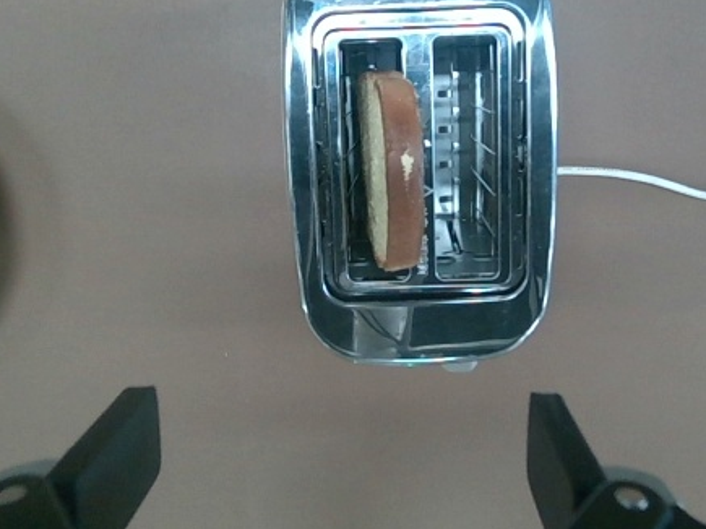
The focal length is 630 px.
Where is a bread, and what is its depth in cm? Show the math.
Location: (390, 114)
Edges: (386, 72), (401, 268)
Size in pixels = √((401 − 386)² + (268 − 72)²) = 197 px
True size ≈ 10.1 cm
Depth = focal length × true size / size in pixels = 630 × 10.1 / 197 = 32.3 cm
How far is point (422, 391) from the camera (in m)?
0.574
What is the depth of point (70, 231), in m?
0.551
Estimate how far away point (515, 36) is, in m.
0.345
